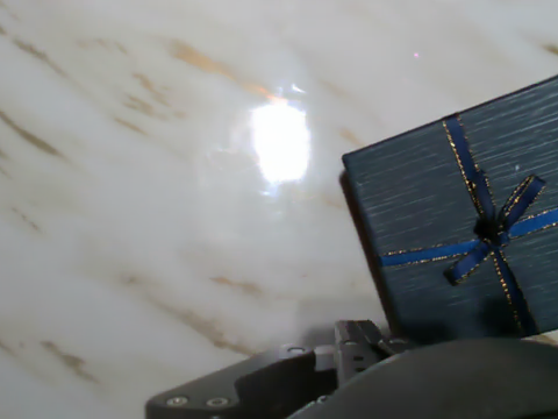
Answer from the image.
Estimate how far from the lens the spot at pixel <530, 327> is.
Answer: 33.7 cm.
If I drew a straight line from the spot at pixel <201, 186> to the spot at pixel <262, 300>, how long would it be?
Answer: 10.5 cm.
Depth of the spot at pixel <201, 186> from the viewer?
Answer: 42.8 cm.
I'm trying to figure out if the spot at pixel <460, 176> or the spot at pixel <243, 204> is closer to the camera. Which?
Answer: The spot at pixel <460, 176>.
What's the z-distance of the spot at pixel <262, 300> from the camera?
Answer: 42.6 cm.
At what distance from the camera does the spot at pixel <299, 114> appear?
Answer: 42.8 cm.
What distance is the spot at pixel <553, 97> from the camera at?
Answer: 32.8 cm.
How far are the spot at pixel <553, 97> and the spot at pixel <299, 114> from each other?
Answer: 18.2 cm.
